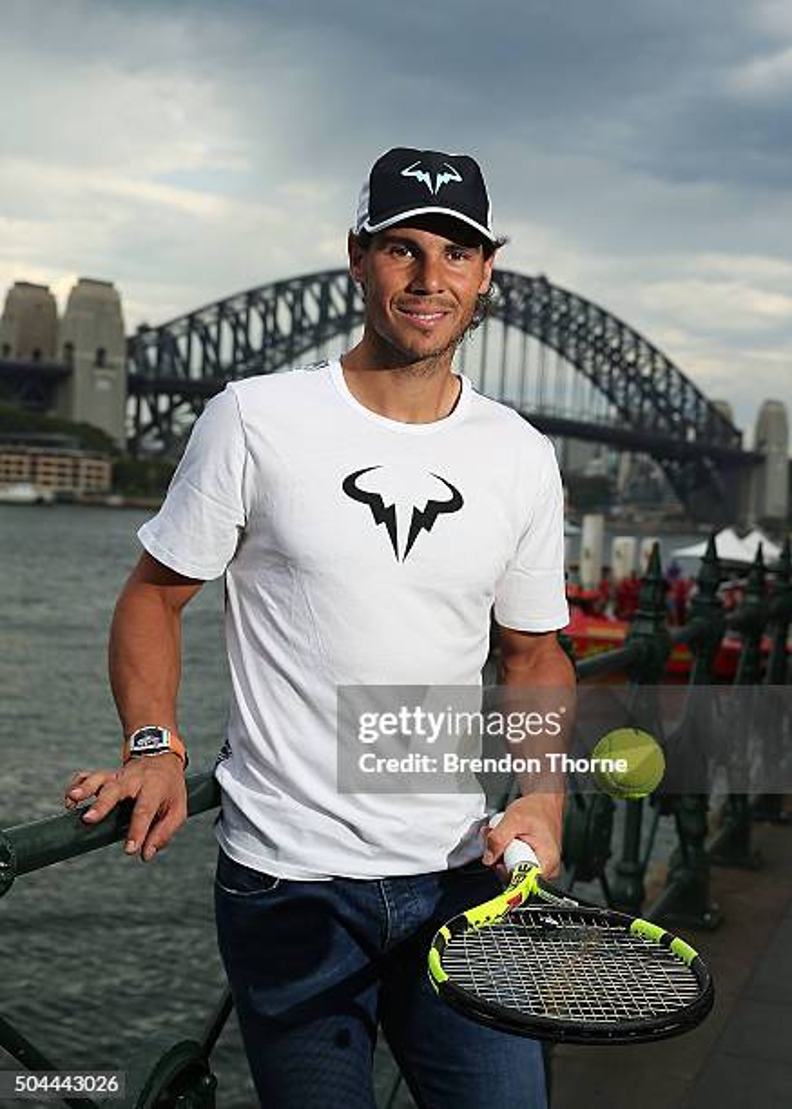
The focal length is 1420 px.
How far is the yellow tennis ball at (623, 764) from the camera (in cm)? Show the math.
Edges: (590, 764), (666, 764)
Real span ~ 15.2 cm
Span in pixels = 666 - 590 = 76 px
Depth = focal length * real span / span in pixels = 1420 * 15.2 / 76 = 284.0 cm
